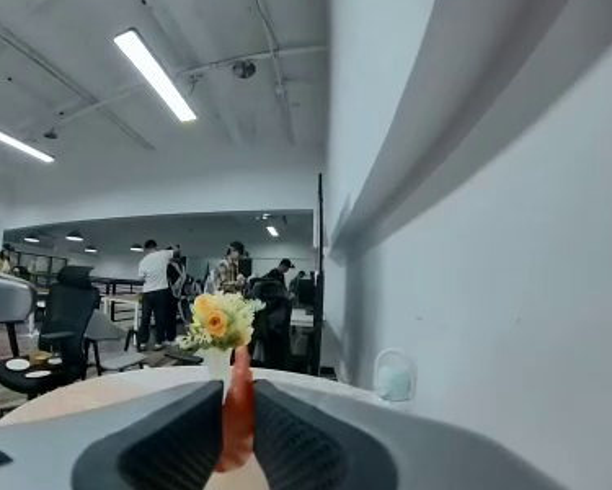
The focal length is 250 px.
Compare the depth of point column 250, row 54 and point column 44, row 374. Which is farther? Answer: point column 250, row 54
Checking: how far is point column 108, row 216 from my camera right now, in millimeters? Answer: about 3368 mm
Let me know the depth of point column 392, row 115. I need it in millimeters. Answer: about 583 mm
